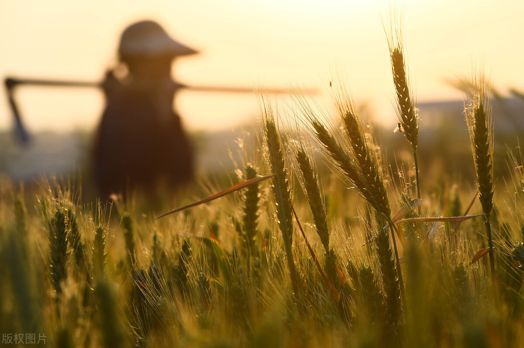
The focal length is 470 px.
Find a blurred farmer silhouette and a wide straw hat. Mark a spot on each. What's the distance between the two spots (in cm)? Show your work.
Blurred farmer silhouette: pixel (136, 115), depth ≈ 194.7 cm
Wide straw hat: pixel (149, 42), depth ≈ 198.7 cm
Gap across the image ≈ 31.7 cm
Depth gap = 198.7 − 194.7 = 4.0 cm
Distance = √(gap across the image² + depth gap²) = √(31.7² + 4.0²) = 32.0 cm
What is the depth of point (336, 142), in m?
0.755
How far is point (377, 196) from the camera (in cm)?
73.8
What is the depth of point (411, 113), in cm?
77.4
